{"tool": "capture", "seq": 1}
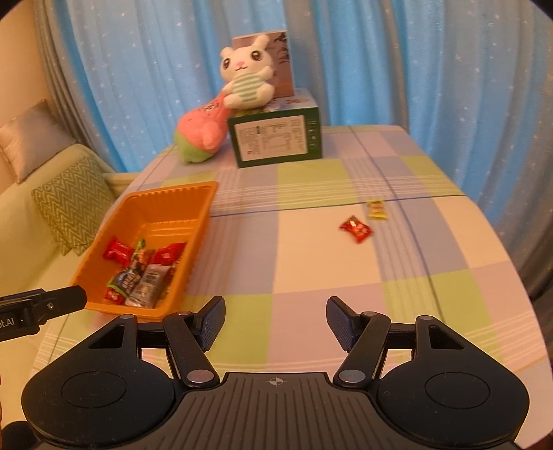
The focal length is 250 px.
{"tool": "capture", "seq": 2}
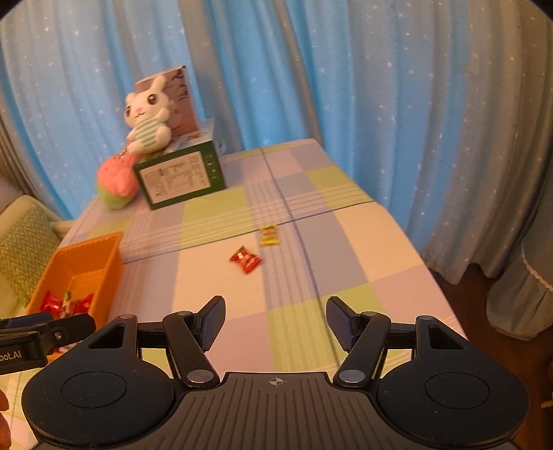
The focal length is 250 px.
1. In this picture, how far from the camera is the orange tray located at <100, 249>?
43.7 centimetres.
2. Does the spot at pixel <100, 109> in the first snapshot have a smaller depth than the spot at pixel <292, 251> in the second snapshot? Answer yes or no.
No.
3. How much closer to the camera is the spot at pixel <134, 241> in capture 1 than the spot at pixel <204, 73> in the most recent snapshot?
17.0 centimetres.
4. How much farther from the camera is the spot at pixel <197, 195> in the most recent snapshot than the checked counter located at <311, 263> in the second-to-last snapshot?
22.8 centimetres.
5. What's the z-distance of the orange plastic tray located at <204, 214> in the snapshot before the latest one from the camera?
38.2 centimetres.
